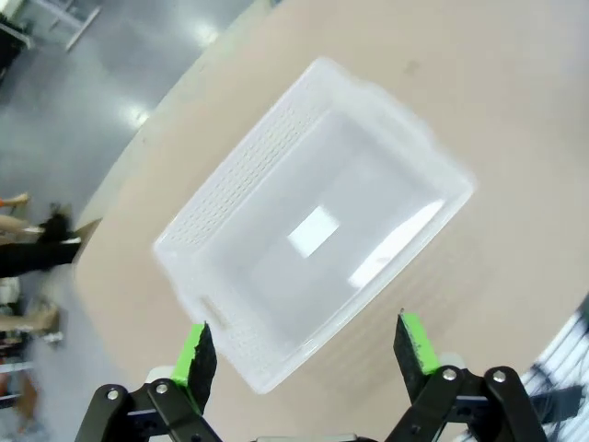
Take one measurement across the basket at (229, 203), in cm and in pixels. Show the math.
Actual span ≈ 21.0 cm
Edge pixels: (230, 152), (378, 294)
Span in pixels = √((378 − 230)² + (294 − 152)²) = 205 px
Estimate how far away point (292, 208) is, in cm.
40.0
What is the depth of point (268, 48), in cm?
43.6
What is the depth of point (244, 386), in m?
0.390
